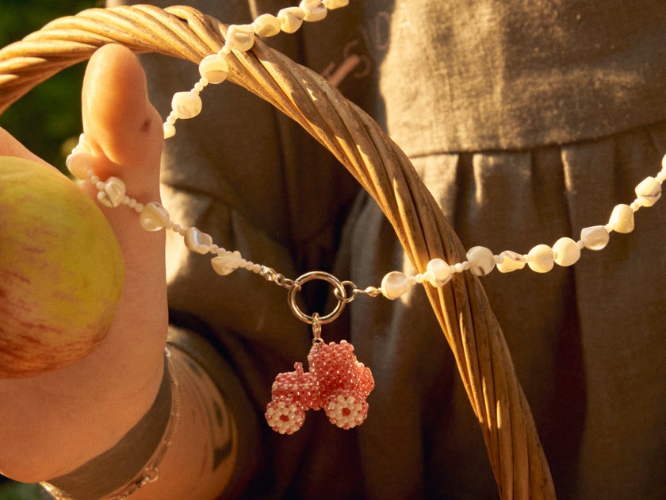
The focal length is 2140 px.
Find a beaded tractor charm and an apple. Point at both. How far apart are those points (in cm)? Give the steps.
Beaded tractor charm: at (321, 373), depth: about 66.4 cm
Apple: at (29, 278), depth: about 62.8 cm
Difference across the image: about 9.0 cm
Depth difference = 66.4 - 62.8 = 3.6 cm
Straight-line distance = sqrt(difference across the image^2 + depth difference^2) = sqrt(9.0^2 + 3.6^2) = 9.7 cm
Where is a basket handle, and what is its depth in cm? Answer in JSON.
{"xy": [458, 314], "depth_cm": 60.2}
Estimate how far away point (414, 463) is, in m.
0.830
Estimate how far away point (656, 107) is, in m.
0.746
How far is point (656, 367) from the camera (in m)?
0.771
